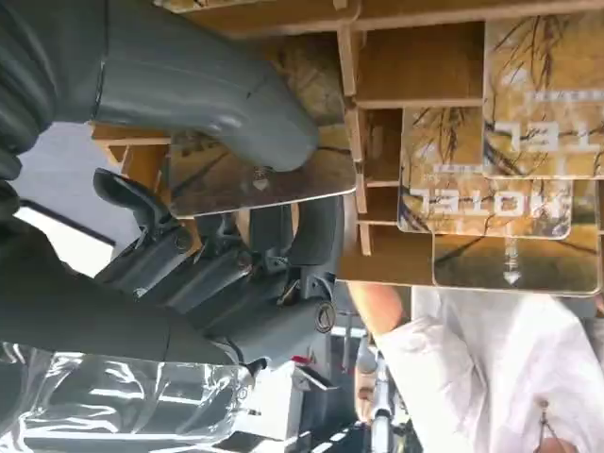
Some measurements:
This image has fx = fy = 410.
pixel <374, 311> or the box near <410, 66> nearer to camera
the box near <410, 66>
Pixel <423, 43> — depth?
13.4 cm
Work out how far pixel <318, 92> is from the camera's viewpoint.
13.0 cm
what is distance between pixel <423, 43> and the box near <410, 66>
1.0 cm
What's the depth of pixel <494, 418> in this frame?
73.9 cm
